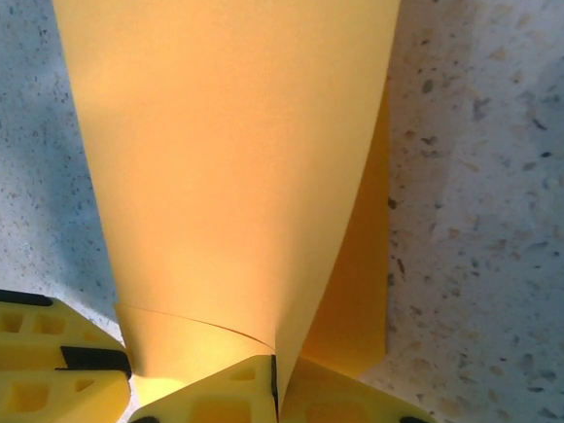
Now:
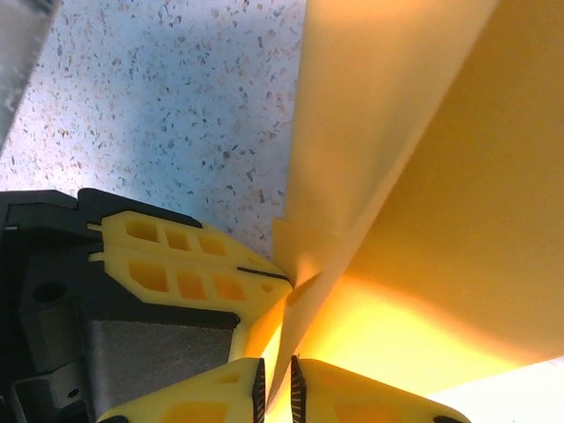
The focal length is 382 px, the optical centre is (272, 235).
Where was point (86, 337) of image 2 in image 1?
moved
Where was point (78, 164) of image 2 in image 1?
[26, 223]
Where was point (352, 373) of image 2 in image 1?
on the gripper
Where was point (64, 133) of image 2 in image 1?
[14, 196]
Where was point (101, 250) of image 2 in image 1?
out of view
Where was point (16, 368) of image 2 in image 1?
out of view
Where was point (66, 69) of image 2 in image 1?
[6, 140]
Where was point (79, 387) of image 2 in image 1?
out of view
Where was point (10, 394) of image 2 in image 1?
out of view
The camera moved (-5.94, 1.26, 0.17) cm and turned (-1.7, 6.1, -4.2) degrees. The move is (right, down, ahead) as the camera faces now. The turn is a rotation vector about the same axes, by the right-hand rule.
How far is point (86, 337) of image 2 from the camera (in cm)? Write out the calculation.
Same point in image 1: it moved, so can't triangulate
Depth by eye ~ 7.9 cm
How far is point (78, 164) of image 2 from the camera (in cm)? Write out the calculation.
Same point in image 1: (26, 223)
Lens distortion: small
Corrected for the turn = (26, 223) rotated by (1.7, -6.1, 4.2) degrees = (-34, 189)
Shift in x = -34 - 78 = -112 px
Pixels from centre = -34 - 272 = -306 px
Depth = (focal length * move right - pixels from centre * move ahead) / shift = (382 * (-5.94) - (-306) * 0.17) / (-112) = (-2269.08 - (-52.02)) / (-112) = -2217.06 / (-112) = 19.8 cm
